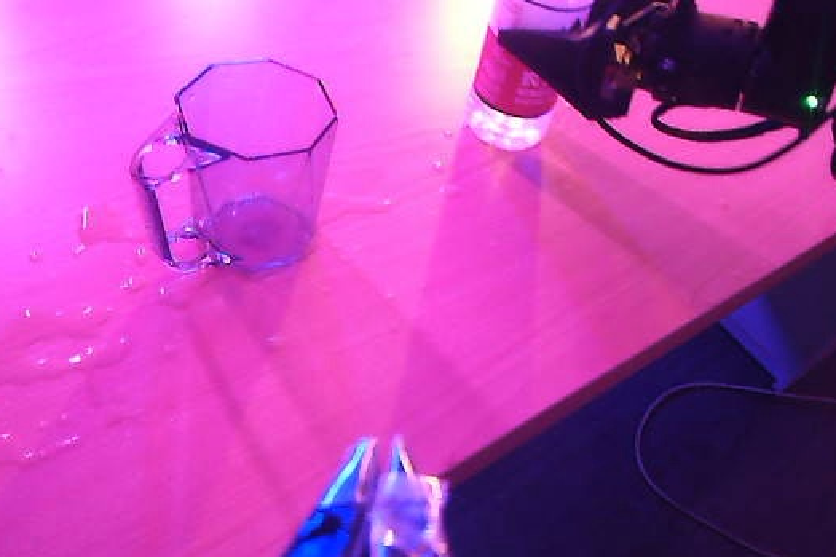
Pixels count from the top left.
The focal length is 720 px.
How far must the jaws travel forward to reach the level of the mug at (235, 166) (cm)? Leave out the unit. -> 25.0
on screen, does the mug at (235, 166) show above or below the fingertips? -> above
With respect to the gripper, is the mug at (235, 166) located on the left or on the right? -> left
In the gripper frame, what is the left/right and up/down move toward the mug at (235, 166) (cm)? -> 10.0 to the left; 8.8 down
